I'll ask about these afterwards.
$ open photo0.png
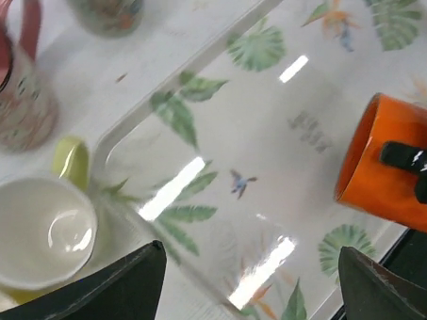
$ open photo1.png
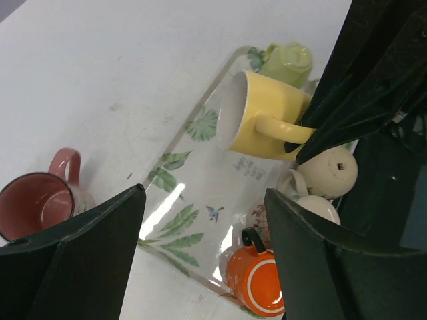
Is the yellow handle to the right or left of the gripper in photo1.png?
right
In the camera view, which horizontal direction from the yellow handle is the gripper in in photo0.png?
right
